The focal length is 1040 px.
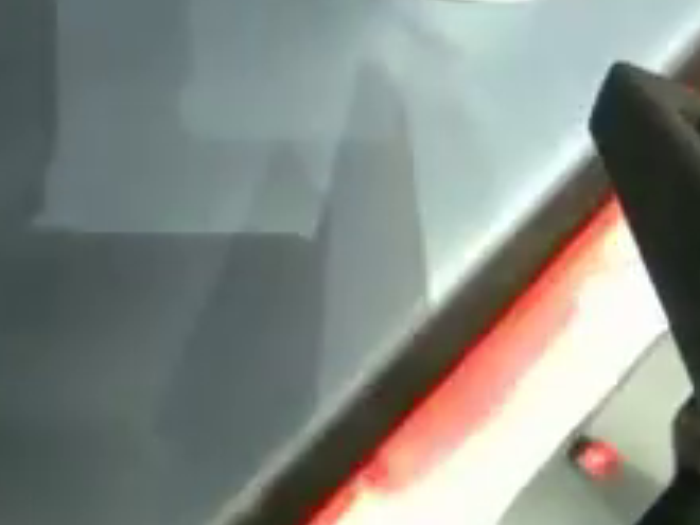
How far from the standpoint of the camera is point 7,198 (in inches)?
6.91

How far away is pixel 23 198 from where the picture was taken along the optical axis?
0.176m

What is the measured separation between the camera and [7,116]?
0.575 ft

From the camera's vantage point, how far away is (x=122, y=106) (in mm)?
181

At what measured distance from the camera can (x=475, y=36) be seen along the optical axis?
0.198 metres

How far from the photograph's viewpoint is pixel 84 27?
0.179 metres

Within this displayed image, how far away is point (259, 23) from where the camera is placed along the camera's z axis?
0.187 metres
